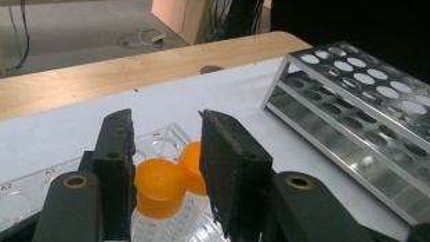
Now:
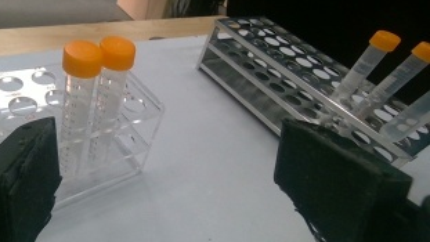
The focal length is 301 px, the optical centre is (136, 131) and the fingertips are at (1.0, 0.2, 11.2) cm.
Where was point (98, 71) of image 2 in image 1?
[180, 205]
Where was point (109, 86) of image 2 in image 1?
[191, 206]
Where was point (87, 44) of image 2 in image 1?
[163, 168]
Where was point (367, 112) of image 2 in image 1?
out of view
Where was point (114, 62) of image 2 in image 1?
[196, 184]
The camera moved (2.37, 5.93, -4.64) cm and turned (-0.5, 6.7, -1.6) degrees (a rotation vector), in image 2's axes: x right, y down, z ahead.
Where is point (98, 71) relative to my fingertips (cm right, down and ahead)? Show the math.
Same point in image 1: (180, 205)
Lens distortion: small
Corrected for the turn = (180, 205) rotated by (0.5, -6.7, 1.6) degrees = (142, 202)
Disparity in y = 202 − 71 = 131 px
Pixels from centre = 202 − 131 = 71 px
Depth = (focal length × move down − pixels from centre × move ahead) ÷ disparity = (301 × 5.93 − 71 × (-4.64)) ÷ 131 = (1784.93 − (-329.44)) ÷ 131 = 2114.37 ÷ 131 = 16.1 cm
Right of the camera = (x − centre x) × depth ÷ focal length = (98 − 136) × 16.1 ÷ 301 = -2.0 cm
Down from the camera = (y − centre y) × depth ÷ focal length = (71 − 131) × 16.1 ÷ 301 = -3.2 cm
Offset = (right, down, depth) − fingertips = (-2.0, -3.2, 16.1) − (1.0, 0.2, 11.2) = (-3.0, -3.4, 4.9) cm
Would closing now pinch that exact spot? no
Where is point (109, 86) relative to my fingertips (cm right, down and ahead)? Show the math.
Same point in image 1: (191, 206)
Lens distortion: small
Corrected for the turn = (191, 206) rotated by (0.5, -6.7, 1.6) degrees = (153, 203)
Disparity in y = 203 − 86 = 117 px
Pixels from centre = 203 − 131 = 72 px
Depth = (focal length × move down − pixels from centre × move ahead) ÷ disparity = (301 × 5.93 − 72 × (-4.64)) ÷ 117 = (1784.93 − (-334.08)) ÷ 117 = 2119.01 ÷ 117 = 18.1 cm
Right of the camera = (x − centre x) × depth ÷ focal length = (109 − 136) × 18.1 ÷ 301 = -1.6 cm
Down from the camera = (y − centre y) × depth ÷ focal length = (86 − 131) × 18.1 ÷ 301 = -2.7 cm
Offset = (right, down, depth) − fingertips = (-1.6, -2.7, 18.1) − (1.0, 0.2, 11.2) = (-2.6, -2.9, 6.9) cm
Would closing now pinch that exact spot? no
